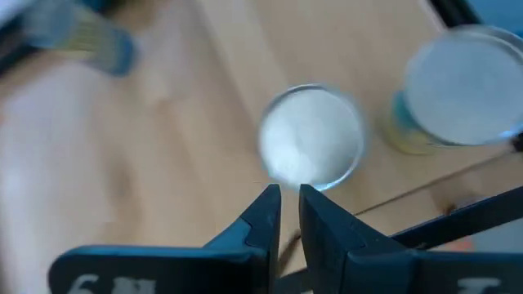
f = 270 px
Lateral shift needed to align the end effector with the can at 344,101 in centimetres?
=> Estimate: 4.1cm right.
Determine the axial distance between the fingertips and the can at 344,101. Give it in centimetres.
=> 7.4cm along the approach axis.
vertical gripper-frame offset to the can at 344,101 in centimetres?
=> Just 2.6cm up.
